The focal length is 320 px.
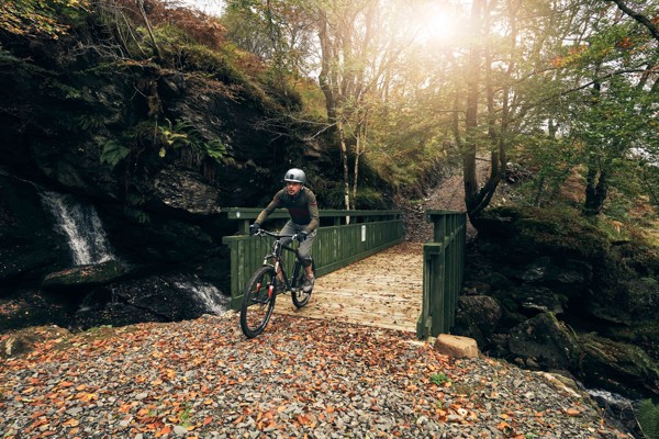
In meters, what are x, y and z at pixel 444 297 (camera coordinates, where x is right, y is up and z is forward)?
(2.01, -1.38, 5.53)

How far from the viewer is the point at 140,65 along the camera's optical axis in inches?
411

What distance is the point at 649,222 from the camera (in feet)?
53.9

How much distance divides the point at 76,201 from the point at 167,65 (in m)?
5.88

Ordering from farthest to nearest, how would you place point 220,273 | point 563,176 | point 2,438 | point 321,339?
1. point 220,273
2. point 563,176
3. point 321,339
4. point 2,438

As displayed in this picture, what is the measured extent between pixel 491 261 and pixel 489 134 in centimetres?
470

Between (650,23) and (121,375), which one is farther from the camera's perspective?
(650,23)

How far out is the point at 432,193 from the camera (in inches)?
985

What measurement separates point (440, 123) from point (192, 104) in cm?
929

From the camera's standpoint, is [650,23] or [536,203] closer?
[650,23]

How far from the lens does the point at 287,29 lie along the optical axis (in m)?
14.7

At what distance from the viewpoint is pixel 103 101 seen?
1052 centimetres

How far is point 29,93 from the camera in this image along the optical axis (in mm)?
9641

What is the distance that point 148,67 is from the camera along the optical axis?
11125mm

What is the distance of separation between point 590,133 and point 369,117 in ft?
30.9

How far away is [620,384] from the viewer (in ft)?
22.3

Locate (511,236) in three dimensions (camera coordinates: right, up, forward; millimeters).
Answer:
(6452, -604, 11203)

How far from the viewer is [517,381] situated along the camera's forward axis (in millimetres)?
3848

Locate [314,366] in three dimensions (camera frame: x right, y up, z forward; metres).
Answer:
(-0.19, -1.85, 3.99)

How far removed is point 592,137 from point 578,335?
207 inches

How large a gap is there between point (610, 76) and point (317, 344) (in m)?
10.5

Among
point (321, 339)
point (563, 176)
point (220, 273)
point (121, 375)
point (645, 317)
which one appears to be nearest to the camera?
point (121, 375)

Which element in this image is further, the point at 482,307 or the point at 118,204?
the point at 118,204
